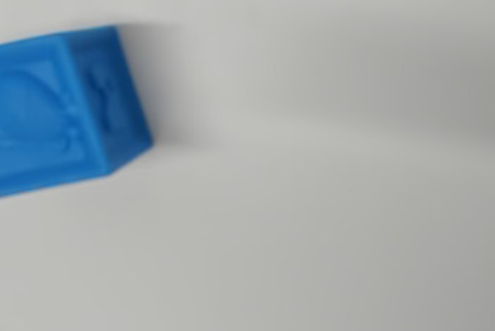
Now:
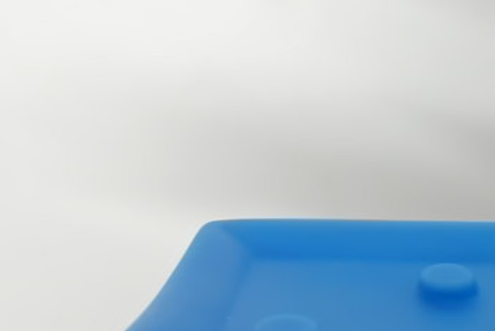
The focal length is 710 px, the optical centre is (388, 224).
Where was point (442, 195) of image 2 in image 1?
[227, 141]
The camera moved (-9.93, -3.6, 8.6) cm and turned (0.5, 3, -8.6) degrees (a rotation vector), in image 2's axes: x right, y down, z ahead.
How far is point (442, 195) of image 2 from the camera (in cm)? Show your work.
Same point in image 1: (227, 141)
Lens distortion: small
Without the rotation = (227, 141) rotated by (-0.5, -3, 8.6) degrees = (202, 120)
Shift in x = 202 − 442 = -240 px
Pixels from centre = 202 − 388 = -186 px
Depth = (focal length × move right − pixels from centre × move ahead) / shift = (710 × (-9.93) − (-186) × 8.6) / (-240) = (-7050.3 − (-1599.6)) / (-240) = -5450.7 / (-240) = 22.7 cm
